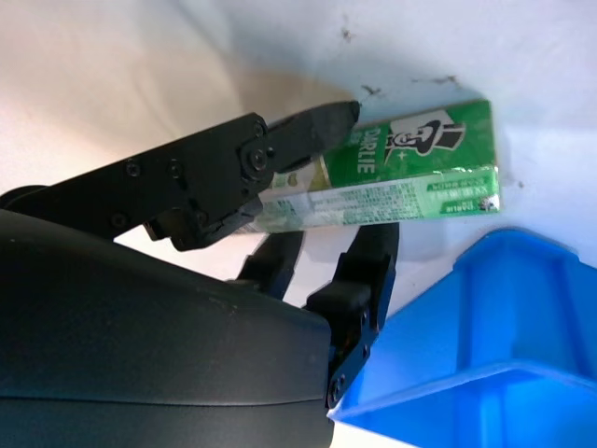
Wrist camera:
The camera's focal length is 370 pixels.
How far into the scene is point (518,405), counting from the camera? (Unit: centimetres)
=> 31.5
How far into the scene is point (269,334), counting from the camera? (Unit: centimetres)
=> 7.9
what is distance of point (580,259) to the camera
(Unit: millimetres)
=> 190
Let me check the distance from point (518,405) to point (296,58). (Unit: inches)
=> 13.3
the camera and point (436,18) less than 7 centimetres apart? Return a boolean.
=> False
